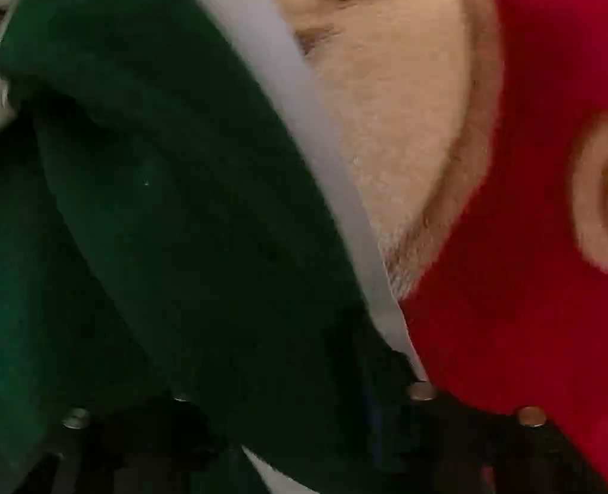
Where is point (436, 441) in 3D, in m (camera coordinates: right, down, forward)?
(0.029, 0.043, 0.071)

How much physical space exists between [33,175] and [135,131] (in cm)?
5.8

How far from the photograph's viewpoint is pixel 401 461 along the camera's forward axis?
6.9 centimetres

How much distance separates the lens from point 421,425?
0.077 metres

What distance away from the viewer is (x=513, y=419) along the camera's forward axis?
72 mm

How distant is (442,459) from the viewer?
64mm

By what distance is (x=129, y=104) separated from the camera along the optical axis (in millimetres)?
107

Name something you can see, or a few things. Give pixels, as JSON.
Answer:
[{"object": "red floral fleece blanket", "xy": [604, 181]}, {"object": "green jacket", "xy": [162, 157]}]

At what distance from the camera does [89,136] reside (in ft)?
0.357

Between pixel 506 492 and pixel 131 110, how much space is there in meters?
0.144

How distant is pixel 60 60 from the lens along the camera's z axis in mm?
98

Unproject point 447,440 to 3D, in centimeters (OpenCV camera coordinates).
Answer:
(3.1, 4.3, 7.0)

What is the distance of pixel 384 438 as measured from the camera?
7.6 cm
